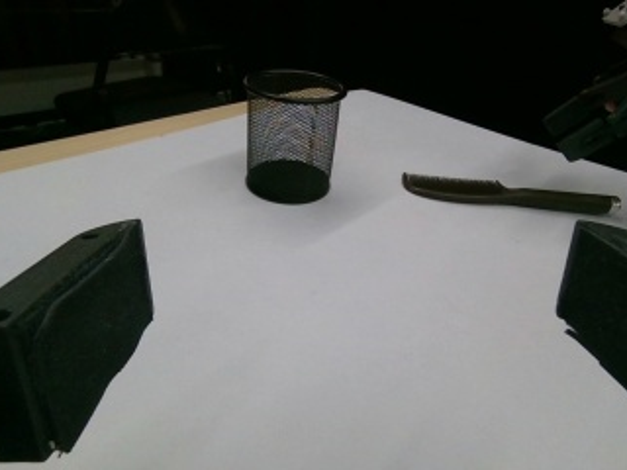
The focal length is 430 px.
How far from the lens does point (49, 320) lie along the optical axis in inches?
2.58

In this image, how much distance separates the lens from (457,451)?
210mm

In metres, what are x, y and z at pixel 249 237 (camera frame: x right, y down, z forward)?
(-0.051, 0.002, 0.347)

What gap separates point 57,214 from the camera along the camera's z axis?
347mm

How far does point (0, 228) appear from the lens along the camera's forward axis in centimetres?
32.6

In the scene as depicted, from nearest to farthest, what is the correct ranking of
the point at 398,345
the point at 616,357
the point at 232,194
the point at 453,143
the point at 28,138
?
1. the point at 616,357
2. the point at 398,345
3. the point at 232,194
4. the point at 453,143
5. the point at 28,138

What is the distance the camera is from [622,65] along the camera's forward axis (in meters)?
0.40

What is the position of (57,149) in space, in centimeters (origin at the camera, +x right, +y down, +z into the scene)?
(-28.0, -9.4, 47.2)

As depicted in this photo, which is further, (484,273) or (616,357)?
(484,273)

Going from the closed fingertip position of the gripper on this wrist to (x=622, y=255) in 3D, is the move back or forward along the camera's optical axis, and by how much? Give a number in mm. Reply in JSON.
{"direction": "back", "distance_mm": 38}

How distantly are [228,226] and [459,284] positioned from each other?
19.1 centimetres

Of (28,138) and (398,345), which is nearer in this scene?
(398,345)

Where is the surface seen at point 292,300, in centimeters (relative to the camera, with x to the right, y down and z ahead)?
(-1.4, 4.5, 29.0)

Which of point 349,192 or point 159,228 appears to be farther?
point 349,192

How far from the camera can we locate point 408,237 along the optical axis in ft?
1.21

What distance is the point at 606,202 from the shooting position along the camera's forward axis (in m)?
0.43

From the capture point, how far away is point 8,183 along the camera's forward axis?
0.38 m

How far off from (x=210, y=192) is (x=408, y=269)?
0.20 meters

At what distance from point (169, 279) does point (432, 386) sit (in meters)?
0.18

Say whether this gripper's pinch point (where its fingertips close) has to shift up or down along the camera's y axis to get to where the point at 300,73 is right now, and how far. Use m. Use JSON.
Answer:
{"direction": "up", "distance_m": 0.161}

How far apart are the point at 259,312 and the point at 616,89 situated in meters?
0.39

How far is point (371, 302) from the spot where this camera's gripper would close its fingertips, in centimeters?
18.8

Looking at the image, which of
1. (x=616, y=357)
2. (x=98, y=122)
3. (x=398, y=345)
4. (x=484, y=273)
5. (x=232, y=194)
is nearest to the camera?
(x=616, y=357)

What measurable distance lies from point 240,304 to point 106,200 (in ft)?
0.58

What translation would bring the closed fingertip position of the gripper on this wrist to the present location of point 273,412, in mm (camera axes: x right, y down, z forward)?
(-34, 84, 107)

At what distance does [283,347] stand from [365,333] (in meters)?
0.05

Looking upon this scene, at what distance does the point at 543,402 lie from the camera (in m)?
0.24
